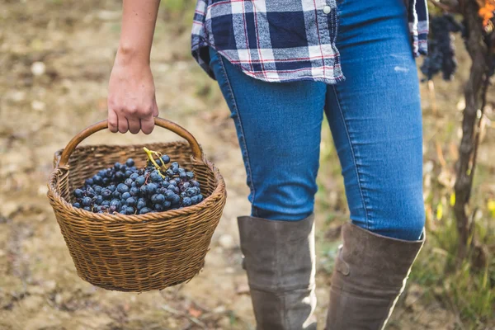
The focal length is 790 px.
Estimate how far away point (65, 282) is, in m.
2.113
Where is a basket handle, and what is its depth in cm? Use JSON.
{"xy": [105, 125], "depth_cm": 155.5}
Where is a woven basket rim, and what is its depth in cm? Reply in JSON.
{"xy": [138, 217], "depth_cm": 139.9}
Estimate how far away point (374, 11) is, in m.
1.491
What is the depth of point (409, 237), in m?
1.542
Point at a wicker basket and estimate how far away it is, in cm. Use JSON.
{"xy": [135, 235], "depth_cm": 141.9}
